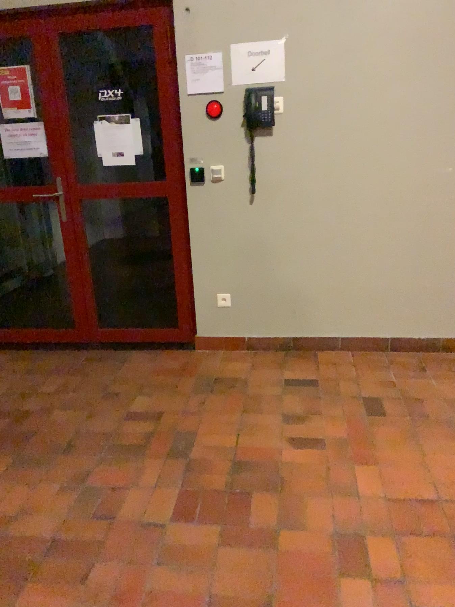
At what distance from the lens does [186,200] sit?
3290 millimetres

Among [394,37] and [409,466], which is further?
[394,37]

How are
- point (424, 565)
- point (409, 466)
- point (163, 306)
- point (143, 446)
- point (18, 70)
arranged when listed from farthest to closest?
point (163, 306), point (18, 70), point (143, 446), point (409, 466), point (424, 565)

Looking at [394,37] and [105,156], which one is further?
[105,156]

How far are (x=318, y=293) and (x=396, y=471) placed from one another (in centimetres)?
137

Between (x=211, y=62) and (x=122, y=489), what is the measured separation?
2.29 m

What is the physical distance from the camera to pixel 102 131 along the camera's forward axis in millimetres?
3327

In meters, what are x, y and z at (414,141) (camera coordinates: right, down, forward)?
(1.05, -0.91, 3.01)

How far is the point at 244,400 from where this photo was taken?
2899 millimetres

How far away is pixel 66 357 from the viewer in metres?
3.60

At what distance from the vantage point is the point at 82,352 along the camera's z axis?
3678 mm

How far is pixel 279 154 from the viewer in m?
3.13

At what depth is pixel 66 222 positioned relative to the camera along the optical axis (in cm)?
354

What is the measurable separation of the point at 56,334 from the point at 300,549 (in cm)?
256

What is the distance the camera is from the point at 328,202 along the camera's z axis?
3180 millimetres

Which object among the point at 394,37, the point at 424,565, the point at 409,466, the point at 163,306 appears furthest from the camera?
the point at 163,306

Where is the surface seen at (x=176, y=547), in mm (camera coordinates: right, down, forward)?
(-181, 859, 1889)

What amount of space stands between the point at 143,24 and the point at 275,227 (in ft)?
4.57

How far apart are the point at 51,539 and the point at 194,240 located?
1.95 metres

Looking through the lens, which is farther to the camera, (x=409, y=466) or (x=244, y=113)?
(x=244, y=113)

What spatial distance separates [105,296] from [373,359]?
7.86 ft

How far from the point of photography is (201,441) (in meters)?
2.53

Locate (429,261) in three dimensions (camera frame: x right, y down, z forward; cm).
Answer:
(120, -25, 321)
